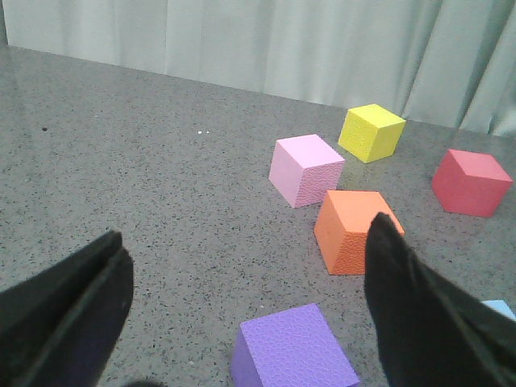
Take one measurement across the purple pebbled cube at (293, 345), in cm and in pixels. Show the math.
True span ≈ 7.1 cm
Opposite edges: (235, 345), (339, 345)
Apparent span = 339 - 235 = 104 px
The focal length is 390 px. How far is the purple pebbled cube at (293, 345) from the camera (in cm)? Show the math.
Depth = focal length × true span / apparent span = 390 × 7.1 / 104 = 26.6 cm
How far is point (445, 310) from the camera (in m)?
0.076
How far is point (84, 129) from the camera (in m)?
0.533
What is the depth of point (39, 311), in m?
0.068
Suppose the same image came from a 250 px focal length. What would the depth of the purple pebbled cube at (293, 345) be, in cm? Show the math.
Depth = focal length × true span / apparent span = 250 × 7.1 / 104 = 17.1 cm
